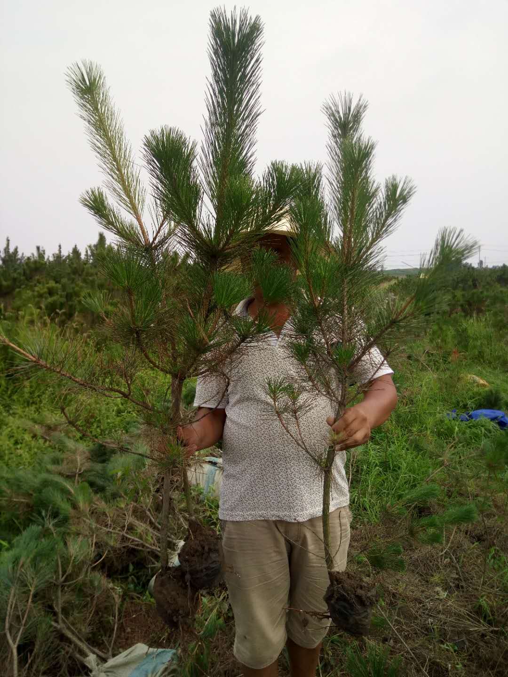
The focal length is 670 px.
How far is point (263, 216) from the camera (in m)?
1.693
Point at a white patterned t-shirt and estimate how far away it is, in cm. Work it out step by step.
Location: (265, 438)
Opposite edges: (250, 298), (281, 518)
Size in the image = √((281 - 250)² + (518 - 298)²) = 222 px
True size ≈ 69.0 cm
Distance = focal length · true size / size in the image = 670 · 69.0 / 222 = 208.2 cm
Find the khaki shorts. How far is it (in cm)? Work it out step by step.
Location: (279, 582)
Opposite edges: (250, 666), (299, 523)
Size in the image = √((299 - 250)² + (666 - 523)²) = 151 px
True size ≈ 47.6 cm
Distance = focal length · true size / size in the image = 670 · 47.6 / 151 = 211.2 cm
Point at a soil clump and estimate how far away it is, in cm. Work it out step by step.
Location: (201, 556)
Opposite edges: (198, 522), (204, 589)
Size in the image = √((204 - 198)² + (589 - 522)²) = 67 px
True size ≈ 19.4 cm
Distance = focal length · true size / size in the image = 670 · 19.4 / 67 = 194.0 cm
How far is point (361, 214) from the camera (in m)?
1.688
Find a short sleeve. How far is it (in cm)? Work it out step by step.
Location: (371, 367)
Opposite edges: (355, 380), (383, 358)
Size in the image = √((383 - 355)² + (380 - 358)²) = 36 px
True size ≈ 10.5 cm
Distance = focal length · true size / size in the image = 670 · 10.5 / 36 = 195.4 cm
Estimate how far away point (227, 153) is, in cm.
167.3
